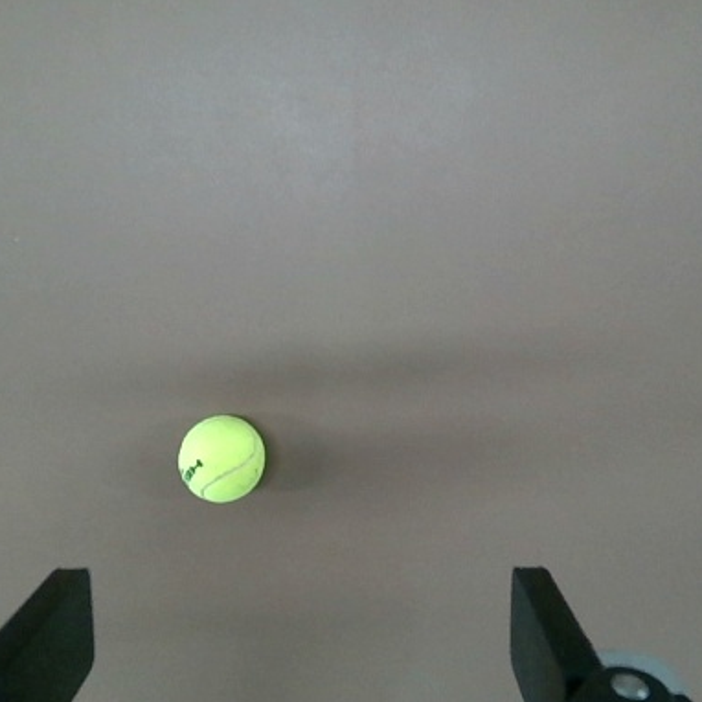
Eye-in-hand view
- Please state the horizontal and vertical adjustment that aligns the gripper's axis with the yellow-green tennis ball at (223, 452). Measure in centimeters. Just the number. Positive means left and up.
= 8.5, -7.6
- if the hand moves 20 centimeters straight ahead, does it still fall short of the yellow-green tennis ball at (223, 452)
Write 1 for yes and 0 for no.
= 1
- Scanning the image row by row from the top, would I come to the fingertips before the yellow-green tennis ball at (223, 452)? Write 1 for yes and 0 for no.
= 0
